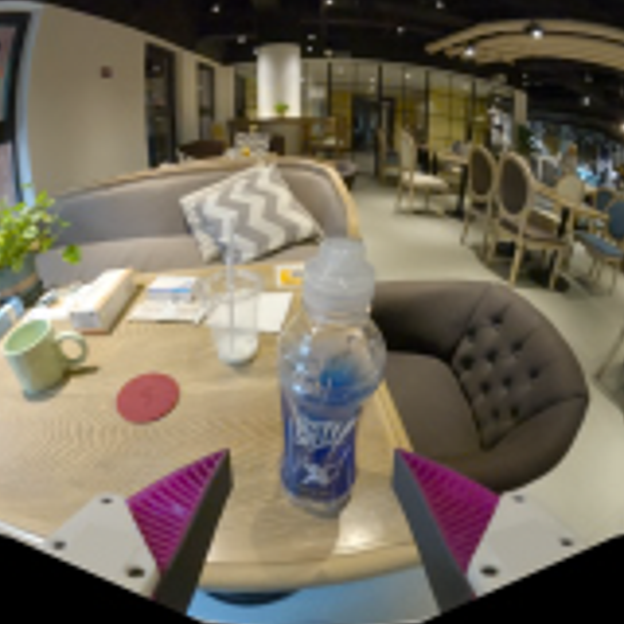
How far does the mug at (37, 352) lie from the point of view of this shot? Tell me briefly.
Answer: Somewhere near 0.36 m.
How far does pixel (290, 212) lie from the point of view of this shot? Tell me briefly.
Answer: Somewhere near 1.35 m.
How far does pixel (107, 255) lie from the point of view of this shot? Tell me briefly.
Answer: Somewhere near 1.38 m.
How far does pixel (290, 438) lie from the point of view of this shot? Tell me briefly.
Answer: Somewhere near 0.23 m.
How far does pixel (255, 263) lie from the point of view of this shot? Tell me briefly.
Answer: Somewhere near 1.30 m.
